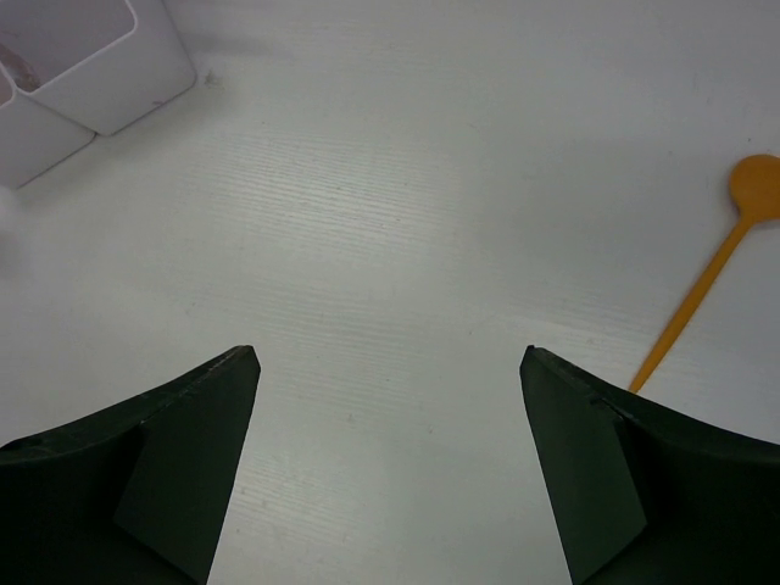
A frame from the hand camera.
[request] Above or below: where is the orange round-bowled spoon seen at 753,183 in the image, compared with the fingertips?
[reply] Above.
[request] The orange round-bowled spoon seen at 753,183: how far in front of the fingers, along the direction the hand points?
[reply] 15.5 cm.
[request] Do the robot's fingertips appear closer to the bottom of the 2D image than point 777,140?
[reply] Yes.
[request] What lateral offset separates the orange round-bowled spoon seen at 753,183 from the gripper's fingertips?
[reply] Right by 22.0 cm.
